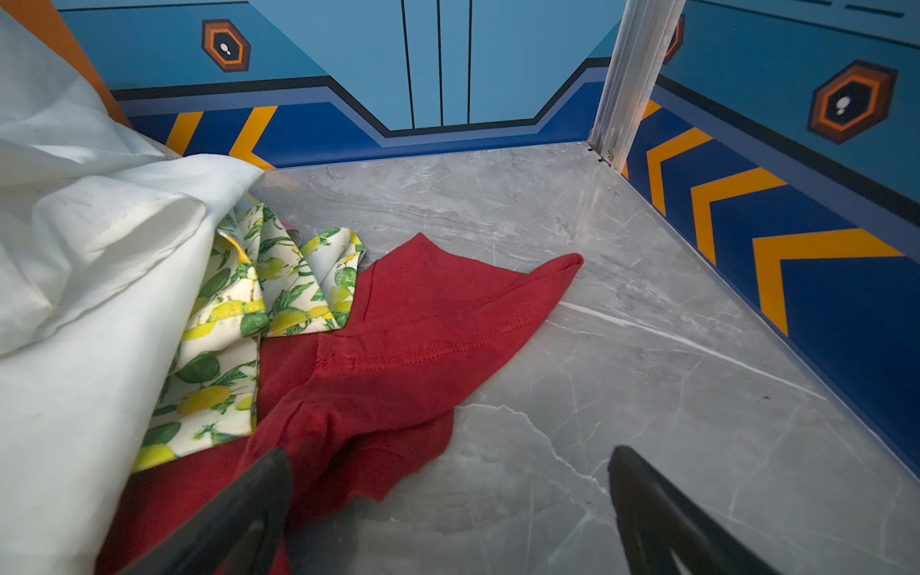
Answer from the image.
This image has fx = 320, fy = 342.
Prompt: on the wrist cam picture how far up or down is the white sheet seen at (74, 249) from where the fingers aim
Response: I'd say 37 mm up.

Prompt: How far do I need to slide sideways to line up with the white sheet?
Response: Estimate: 156 mm left.

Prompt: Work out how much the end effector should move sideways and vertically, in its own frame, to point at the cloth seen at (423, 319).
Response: Move the gripper 16 mm left and 35 mm down.

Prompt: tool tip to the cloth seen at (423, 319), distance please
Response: Close to 129 mm.

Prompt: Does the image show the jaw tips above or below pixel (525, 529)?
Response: In the image, the jaw tips are above pixel (525, 529).

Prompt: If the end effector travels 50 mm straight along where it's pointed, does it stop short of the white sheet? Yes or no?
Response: Yes.

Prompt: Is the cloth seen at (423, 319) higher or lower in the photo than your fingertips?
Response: The cloth seen at (423, 319) is higher in the photo.

